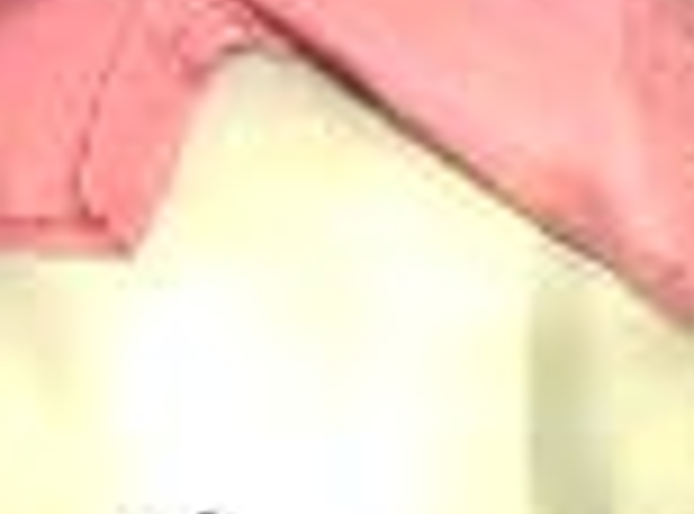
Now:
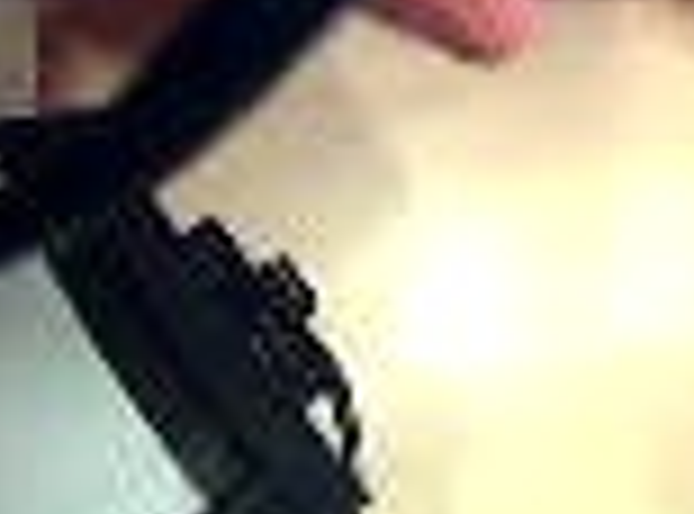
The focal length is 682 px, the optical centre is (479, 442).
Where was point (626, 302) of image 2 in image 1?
[258, 296]
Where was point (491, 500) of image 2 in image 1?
[171, 379]
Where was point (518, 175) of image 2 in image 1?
[214, 224]
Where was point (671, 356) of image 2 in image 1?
[279, 330]
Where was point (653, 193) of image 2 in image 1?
[281, 247]
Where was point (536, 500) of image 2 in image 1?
[195, 387]
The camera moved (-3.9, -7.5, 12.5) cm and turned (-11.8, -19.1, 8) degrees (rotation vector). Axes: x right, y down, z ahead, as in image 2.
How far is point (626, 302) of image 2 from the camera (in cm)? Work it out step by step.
Match in image 1: (258, 296)
Lens distortion: too large to triangulate
Depth by eye ≈ 12.7 cm
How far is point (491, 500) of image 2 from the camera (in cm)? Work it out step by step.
Match in image 1: (171, 379)
Lens distortion: too large to triangulate
Depth by eye ≈ 13.0 cm
